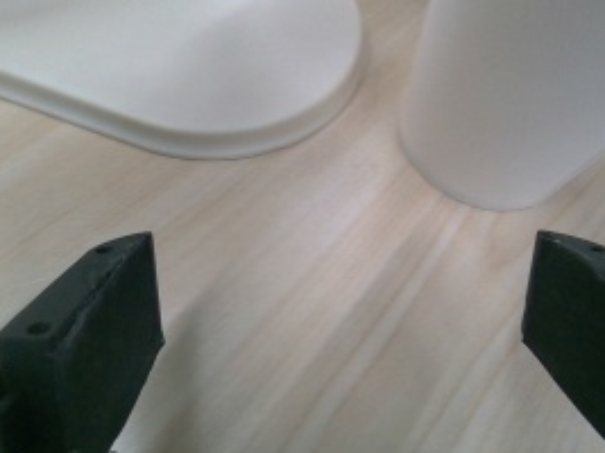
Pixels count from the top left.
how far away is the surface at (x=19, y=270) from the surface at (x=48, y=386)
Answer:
7.2 cm
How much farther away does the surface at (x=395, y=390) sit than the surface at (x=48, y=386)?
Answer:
5.8 cm
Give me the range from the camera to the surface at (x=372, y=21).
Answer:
18.7 cm
